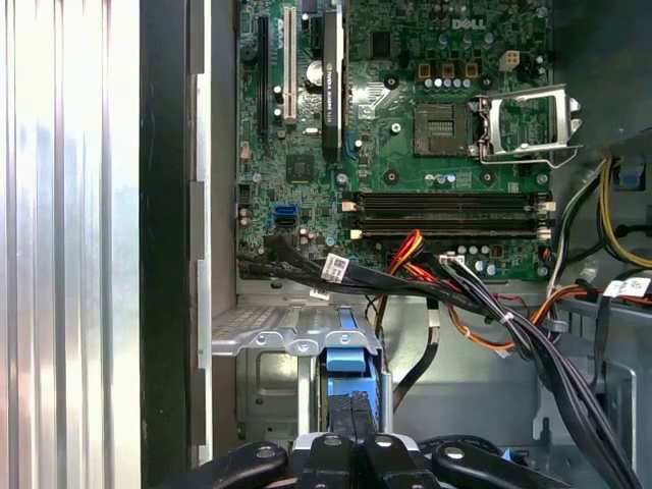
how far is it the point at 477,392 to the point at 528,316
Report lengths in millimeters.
82 mm

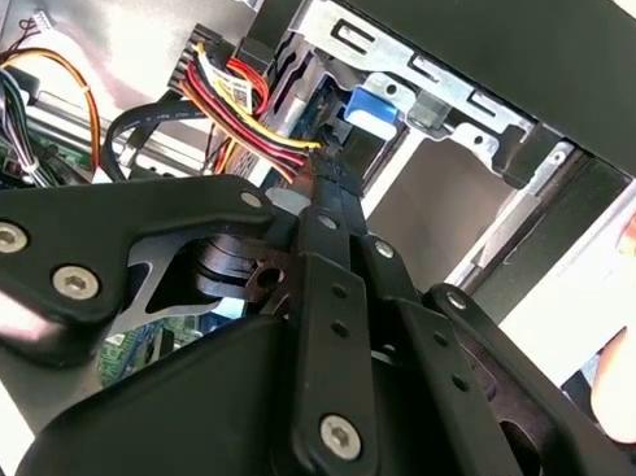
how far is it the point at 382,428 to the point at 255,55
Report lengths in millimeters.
101 mm

